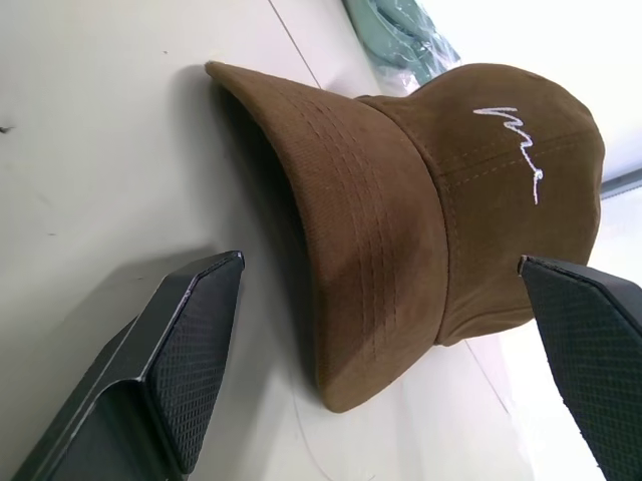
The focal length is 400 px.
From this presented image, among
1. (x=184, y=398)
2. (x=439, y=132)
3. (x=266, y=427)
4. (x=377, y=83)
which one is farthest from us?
(x=377, y=83)

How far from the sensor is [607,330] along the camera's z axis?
0.225ft

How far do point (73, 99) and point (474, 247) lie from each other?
0.472 feet

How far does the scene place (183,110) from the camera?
11.8cm

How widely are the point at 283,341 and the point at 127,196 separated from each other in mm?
59

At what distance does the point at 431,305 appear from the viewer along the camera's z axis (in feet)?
0.501

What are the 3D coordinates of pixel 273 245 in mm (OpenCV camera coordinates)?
(-14, 2, 129)

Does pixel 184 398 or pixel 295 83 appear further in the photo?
pixel 295 83

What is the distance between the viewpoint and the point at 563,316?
8.2 centimetres

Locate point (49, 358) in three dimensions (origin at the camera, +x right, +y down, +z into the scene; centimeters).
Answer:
(-4.3, 1.9, 6.3)

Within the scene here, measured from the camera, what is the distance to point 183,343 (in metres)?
0.067

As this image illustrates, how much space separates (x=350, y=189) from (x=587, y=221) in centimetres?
12.0

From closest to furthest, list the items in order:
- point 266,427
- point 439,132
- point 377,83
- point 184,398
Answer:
point 184,398, point 266,427, point 439,132, point 377,83

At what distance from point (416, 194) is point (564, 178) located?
0.235ft

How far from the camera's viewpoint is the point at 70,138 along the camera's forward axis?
83 mm

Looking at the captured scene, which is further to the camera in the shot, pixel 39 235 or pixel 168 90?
pixel 168 90

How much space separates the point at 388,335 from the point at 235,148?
8.0cm

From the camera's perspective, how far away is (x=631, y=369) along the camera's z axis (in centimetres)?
6.3

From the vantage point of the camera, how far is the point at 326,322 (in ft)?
0.353

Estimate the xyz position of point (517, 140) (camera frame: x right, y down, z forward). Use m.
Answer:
(0.081, -0.040, 0.158)

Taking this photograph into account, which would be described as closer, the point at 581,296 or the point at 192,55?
the point at 581,296

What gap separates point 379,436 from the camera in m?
0.152
